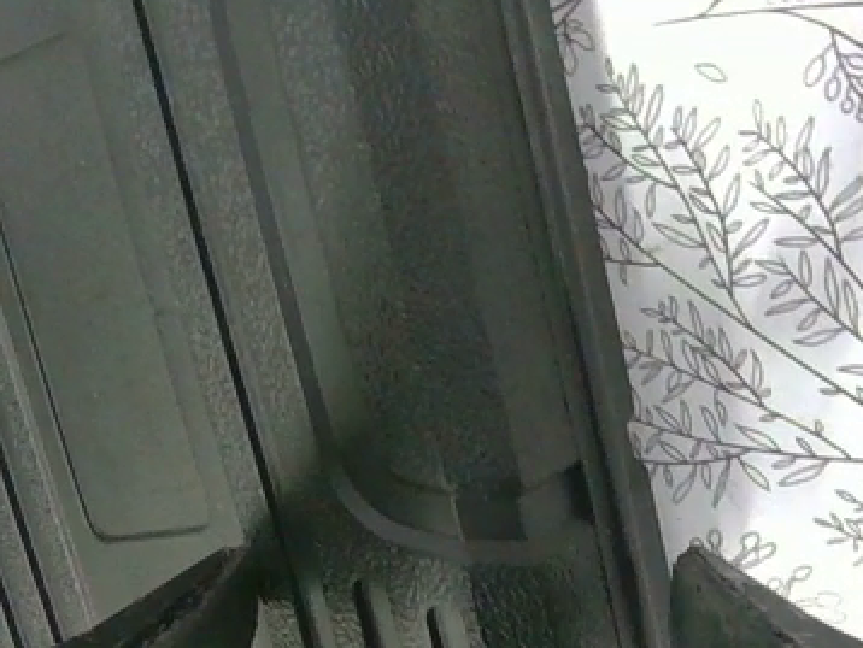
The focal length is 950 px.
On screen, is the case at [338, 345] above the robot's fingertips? Yes.
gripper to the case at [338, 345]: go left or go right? That's left.
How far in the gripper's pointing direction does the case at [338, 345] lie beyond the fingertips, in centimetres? It's 1.5 centimetres.
